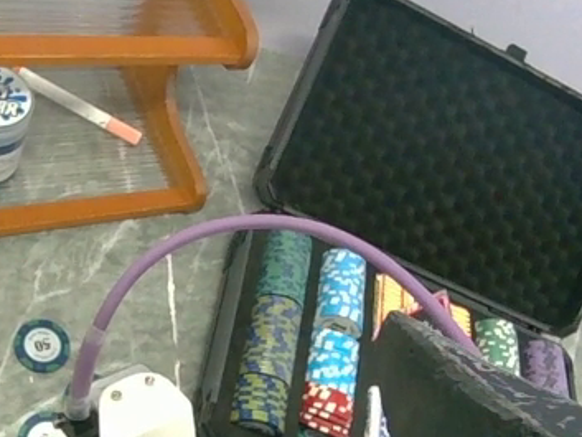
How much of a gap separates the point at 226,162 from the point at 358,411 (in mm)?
271

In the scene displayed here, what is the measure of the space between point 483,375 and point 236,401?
395 millimetres

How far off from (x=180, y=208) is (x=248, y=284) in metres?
0.10

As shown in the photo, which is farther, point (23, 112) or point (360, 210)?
point (360, 210)

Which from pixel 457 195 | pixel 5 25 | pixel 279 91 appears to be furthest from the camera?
pixel 279 91

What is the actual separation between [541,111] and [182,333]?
386mm

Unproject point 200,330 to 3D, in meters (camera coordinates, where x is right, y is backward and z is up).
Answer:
(-0.074, -0.565, -0.090)

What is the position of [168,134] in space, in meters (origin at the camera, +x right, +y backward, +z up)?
(-0.109, -0.626, 0.074)

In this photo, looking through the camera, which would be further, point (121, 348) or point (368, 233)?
point (368, 233)

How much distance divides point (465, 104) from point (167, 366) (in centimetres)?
35.4

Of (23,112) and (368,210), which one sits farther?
(368,210)

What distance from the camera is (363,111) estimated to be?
0.64 m

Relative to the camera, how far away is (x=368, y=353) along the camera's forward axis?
22.23 inches

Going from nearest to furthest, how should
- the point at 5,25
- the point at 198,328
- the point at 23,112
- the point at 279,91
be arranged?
1. the point at 5,25
2. the point at 23,112
3. the point at 198,328
4. the point at 279,91

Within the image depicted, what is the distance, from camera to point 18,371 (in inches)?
18.58

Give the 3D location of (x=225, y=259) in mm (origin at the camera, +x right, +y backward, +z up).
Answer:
(-59, -615, -36)

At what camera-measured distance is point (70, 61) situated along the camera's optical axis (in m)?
0.44

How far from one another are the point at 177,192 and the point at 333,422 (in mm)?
232

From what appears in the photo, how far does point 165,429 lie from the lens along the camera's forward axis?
33.3cm

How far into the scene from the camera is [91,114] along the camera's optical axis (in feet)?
1.95

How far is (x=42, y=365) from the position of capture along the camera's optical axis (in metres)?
0.48

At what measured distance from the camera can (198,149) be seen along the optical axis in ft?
2.21

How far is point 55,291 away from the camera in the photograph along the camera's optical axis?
51.9 cm
